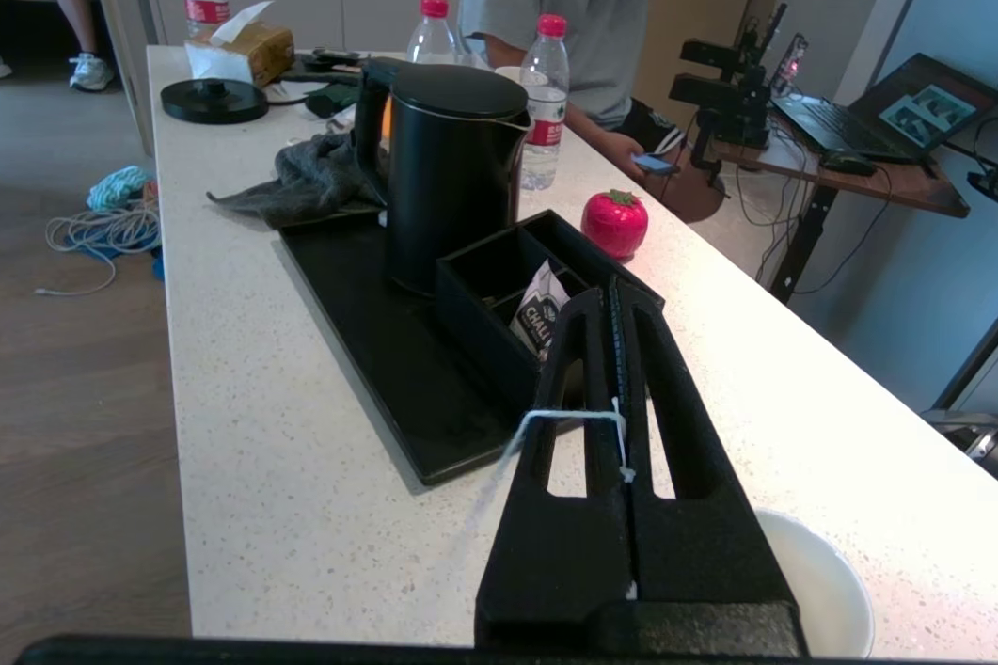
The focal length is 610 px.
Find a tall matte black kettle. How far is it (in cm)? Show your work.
Location: (451, 177)
Edge pixels: (418, 290), (449, 65)
Size in the image = √((449 - 418)² + (290 - 65)²) = 227 px
Real size ≈ 20.9 cm
Distance = focal length · real size / size in the image = 610 · 20.9 / 227 = 56.2 cm
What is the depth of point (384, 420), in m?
0.465
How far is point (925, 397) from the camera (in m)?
1.648
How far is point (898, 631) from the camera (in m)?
0.386
